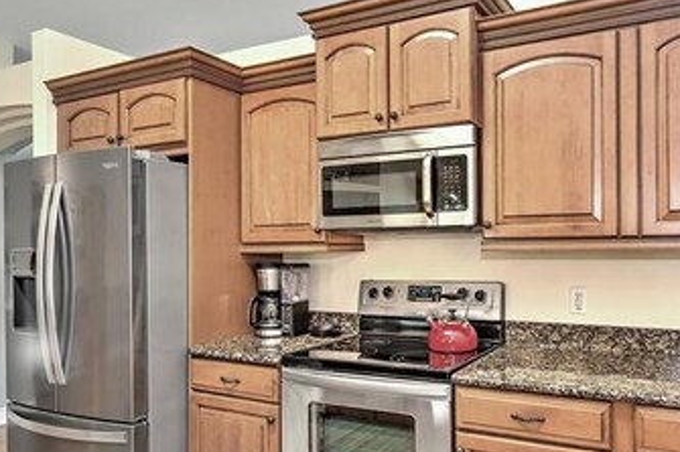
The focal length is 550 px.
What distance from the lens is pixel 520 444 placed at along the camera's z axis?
169cm

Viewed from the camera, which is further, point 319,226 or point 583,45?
point 319,226

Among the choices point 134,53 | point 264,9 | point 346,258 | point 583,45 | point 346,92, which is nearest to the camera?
point 583,45

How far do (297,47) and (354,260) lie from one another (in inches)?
47.8

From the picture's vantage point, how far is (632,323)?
207 centimetres

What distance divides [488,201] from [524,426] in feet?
2.90

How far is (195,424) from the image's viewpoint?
8.75 feet

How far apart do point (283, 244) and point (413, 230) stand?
29.3 inches

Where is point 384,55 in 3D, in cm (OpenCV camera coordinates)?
(21, -71, 235)

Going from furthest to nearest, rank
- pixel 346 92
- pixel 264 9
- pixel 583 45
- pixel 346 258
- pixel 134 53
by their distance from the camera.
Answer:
pixel 134 53 > pixel 264 9 > pixel 346 258 > pixel 346 92 > pixel 583 45

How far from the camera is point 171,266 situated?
8.81 feet

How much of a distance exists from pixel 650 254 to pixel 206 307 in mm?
2064

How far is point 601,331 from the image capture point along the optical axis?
7.01 feet

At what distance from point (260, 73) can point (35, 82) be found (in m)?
1.37

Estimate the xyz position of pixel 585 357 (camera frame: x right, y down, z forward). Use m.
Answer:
(0.98, 0.53, 2.01)

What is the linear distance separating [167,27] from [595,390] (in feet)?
13.1

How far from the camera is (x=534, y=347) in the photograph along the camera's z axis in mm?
2269

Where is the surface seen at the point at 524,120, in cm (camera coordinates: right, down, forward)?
(73, -41, 206)

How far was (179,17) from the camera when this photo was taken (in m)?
4.25

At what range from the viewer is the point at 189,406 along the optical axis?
2700mm

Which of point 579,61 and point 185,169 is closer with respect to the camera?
point 579,61

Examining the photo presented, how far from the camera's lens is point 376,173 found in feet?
7.84
